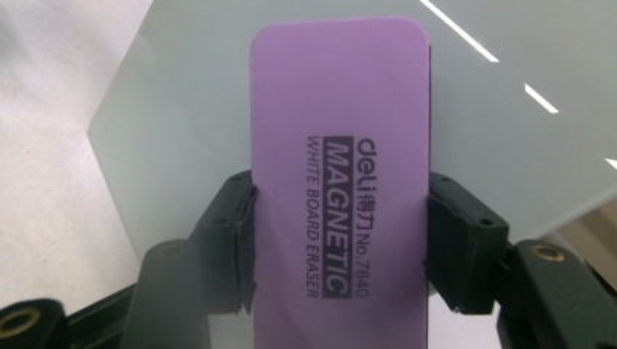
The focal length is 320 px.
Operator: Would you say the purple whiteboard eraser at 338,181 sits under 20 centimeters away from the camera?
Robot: yes
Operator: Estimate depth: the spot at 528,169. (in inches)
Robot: 4 inches
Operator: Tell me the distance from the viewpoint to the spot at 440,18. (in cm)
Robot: 11 centimeters
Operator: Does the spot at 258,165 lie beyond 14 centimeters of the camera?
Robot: no
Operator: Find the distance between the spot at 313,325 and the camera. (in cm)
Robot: 9 centimeters
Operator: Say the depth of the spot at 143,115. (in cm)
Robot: 20 centimeters
